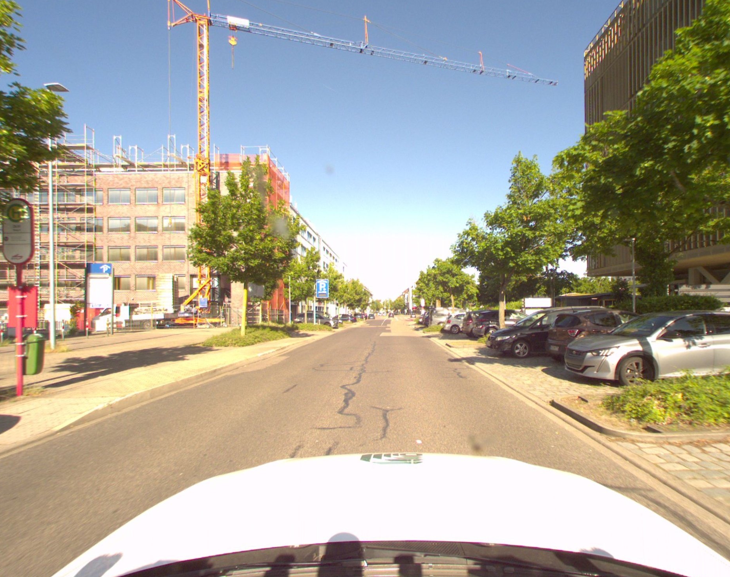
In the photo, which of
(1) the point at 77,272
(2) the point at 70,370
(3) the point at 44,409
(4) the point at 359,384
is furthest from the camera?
(1) the point at 77,272

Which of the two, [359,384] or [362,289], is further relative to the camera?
[362,289]

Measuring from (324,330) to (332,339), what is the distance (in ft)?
32.2

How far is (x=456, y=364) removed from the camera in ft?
36.4

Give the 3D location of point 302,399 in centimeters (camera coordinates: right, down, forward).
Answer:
(-107, 193, 666)

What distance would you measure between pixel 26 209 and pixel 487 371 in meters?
10.1

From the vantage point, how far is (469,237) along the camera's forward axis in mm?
16465

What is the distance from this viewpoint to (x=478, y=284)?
74978mm

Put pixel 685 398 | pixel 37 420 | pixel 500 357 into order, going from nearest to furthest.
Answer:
pixel 685 398 → pixel 37 420 → pixel 500 357

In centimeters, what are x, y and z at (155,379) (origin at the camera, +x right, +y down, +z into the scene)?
(-452, 195, 845)

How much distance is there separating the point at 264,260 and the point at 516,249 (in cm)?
1085

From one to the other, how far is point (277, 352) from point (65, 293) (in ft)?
131

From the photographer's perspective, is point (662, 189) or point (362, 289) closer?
point (662, 189)

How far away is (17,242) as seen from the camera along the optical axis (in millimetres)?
7316

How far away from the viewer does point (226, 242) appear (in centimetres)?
1724

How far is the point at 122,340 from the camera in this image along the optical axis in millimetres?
19419

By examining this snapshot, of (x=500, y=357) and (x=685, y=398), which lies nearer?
(x=685, y=398)

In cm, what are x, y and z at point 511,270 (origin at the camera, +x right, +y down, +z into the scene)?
(654, -78, 1658)

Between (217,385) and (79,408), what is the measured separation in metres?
2.64

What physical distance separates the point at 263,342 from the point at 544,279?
126 ft

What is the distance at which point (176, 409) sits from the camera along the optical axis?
20.9 ft

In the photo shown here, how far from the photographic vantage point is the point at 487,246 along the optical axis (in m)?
15.1

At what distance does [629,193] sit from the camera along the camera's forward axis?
6143mm
